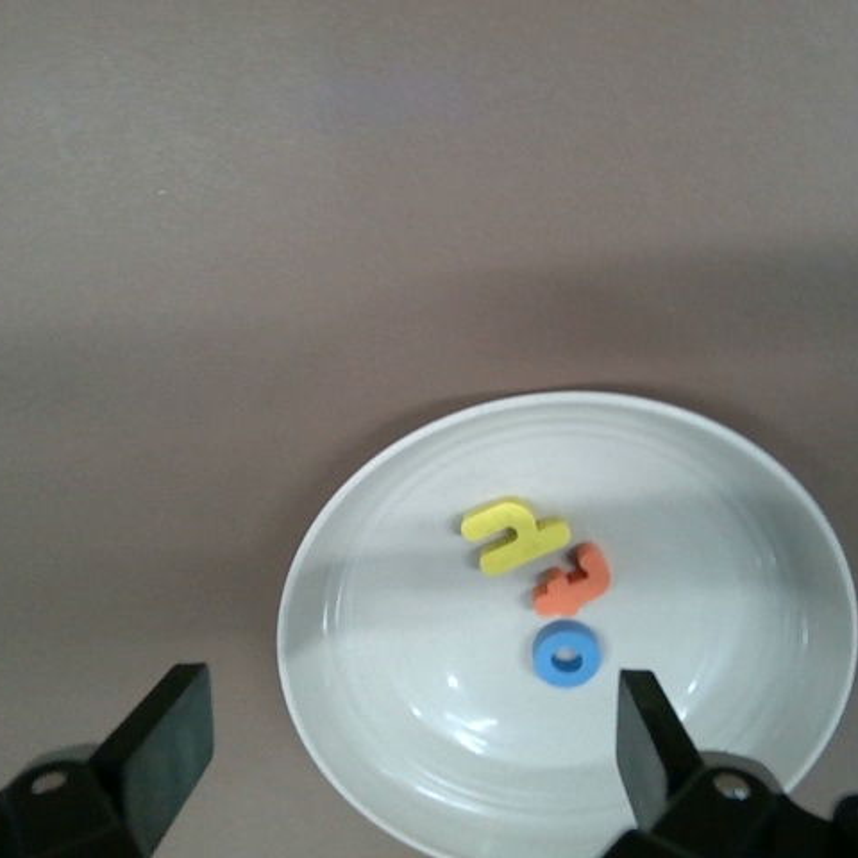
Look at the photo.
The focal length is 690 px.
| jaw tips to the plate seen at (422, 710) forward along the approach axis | 99 mm. |
